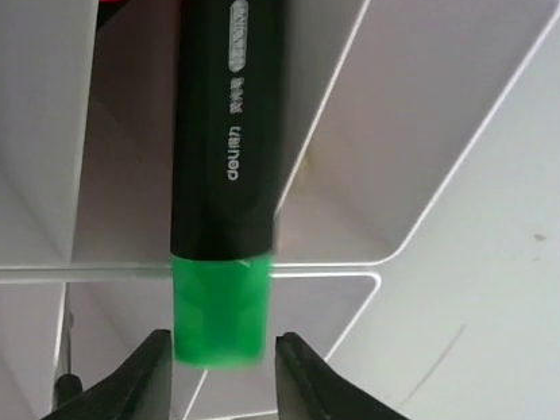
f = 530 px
Could you work out the distance between the spot at (436, 18) and the spot at (76, 185), in inches? Round it.
About 4 inches.
Please tell me the depth of the spot at (436, 18) as seen from the camera. Report lengths in inches. Round it.
About 6 inches.
I need to know which is nearer the camera, the spot at (151, 65) or the spot at (247, 347).
The spot at (247, 347).
Which is nearer in depth, the spot at (319, 323) or the spot at (76, 185)?
The spot at (76, 185).
Report the depth value at the spot at (281, 401). Report lengths in inches. Round it.
About 5 inches.
2 inches: is the spot at (196, 336) farther than that from the camera? Return a boolean.
True
